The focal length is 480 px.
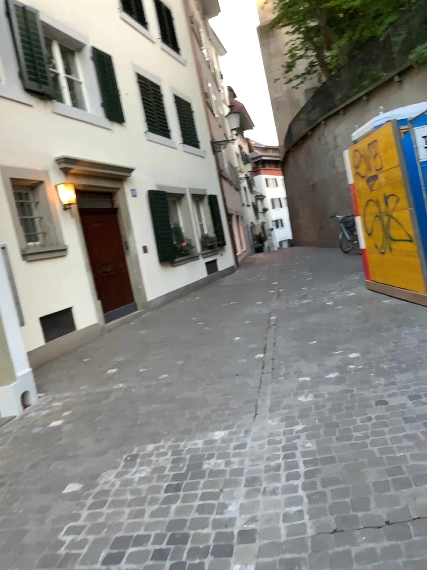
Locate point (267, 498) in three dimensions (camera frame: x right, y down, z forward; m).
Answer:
(0.27, 1.09, 2.36)

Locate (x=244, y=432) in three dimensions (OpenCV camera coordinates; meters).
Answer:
(0.21, 1.02, 3.17)

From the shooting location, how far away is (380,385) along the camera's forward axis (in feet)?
11.2

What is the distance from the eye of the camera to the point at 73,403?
173 inches

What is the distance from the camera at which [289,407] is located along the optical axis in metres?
3.42

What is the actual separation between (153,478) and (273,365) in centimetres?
200

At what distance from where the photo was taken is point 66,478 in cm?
297

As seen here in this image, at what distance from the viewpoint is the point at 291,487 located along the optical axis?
2410mm

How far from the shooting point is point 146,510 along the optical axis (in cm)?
247

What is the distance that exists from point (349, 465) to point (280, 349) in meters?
2.53

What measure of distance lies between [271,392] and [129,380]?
1657 millimetres

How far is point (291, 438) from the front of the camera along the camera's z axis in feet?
9.62

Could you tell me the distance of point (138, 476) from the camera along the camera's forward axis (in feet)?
9.31

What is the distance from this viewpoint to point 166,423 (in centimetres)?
358

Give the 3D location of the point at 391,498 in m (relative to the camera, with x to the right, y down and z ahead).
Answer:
(0.80, 0.99, 2.13)

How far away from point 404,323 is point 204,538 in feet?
11.5
